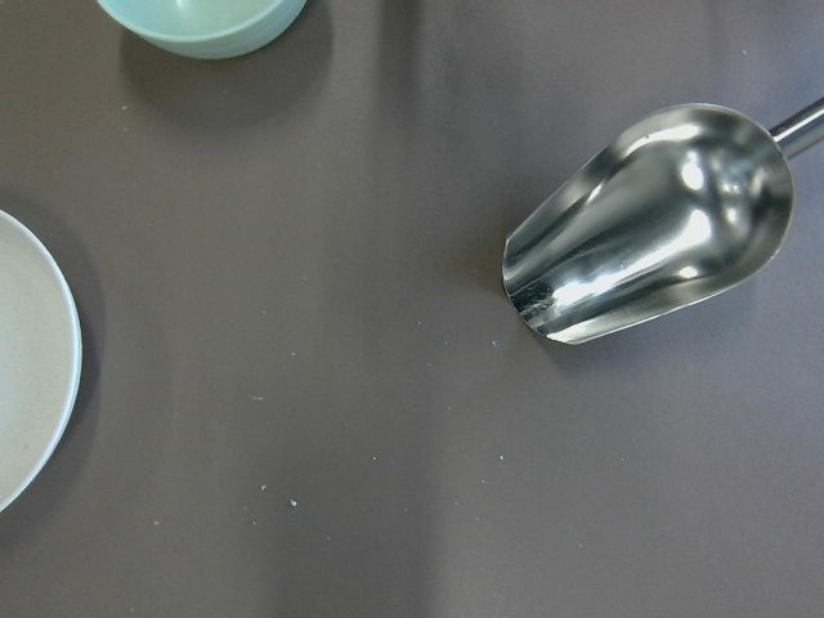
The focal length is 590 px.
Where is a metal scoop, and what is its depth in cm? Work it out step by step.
Location: (650, 225)
Endpoints: (638, 123), (703, 300)
Size in pixels = √((703 − 638)² + (300 − 123)²) = 189 px
True size ≈ 9.7 cm
Distance from the camera = focal length × true size / size in pixels = 590 × 9.7 / 189 = 30.3 cm
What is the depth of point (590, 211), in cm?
31.9
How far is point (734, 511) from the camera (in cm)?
31.7
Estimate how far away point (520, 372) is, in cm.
33.4
